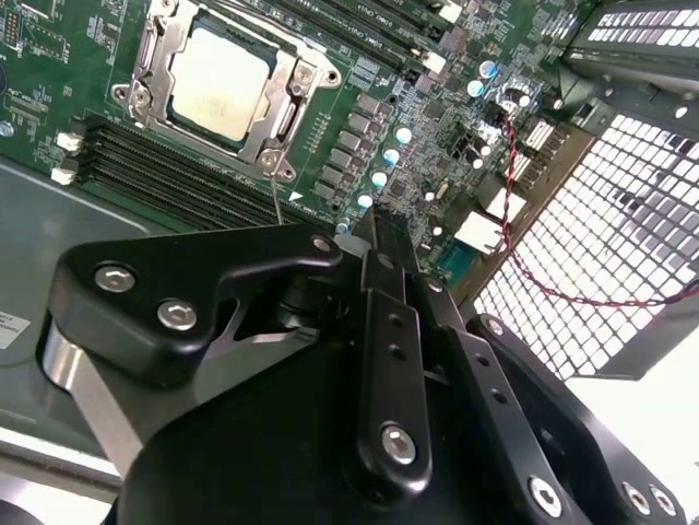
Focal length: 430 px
Relative to the camera, the spot at x=583, y=173 sits at a depth of 19.0 centimetres.
For the spot at x=107, y=197 versus the spot at x=81, y=133, the deeper object is the spot at x=107, y=197.
In the depth comparison of the spot at x=577, y=240 and the green motherboard located at x=437, y=142, the closer one is the spot at x=577, y=240.
